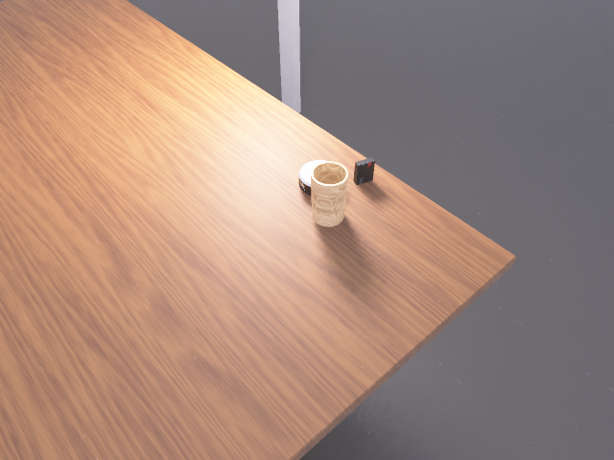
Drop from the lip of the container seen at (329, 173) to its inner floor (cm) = 11
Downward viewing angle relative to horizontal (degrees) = 47
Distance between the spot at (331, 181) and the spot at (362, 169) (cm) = 9
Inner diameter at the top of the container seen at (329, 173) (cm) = 6
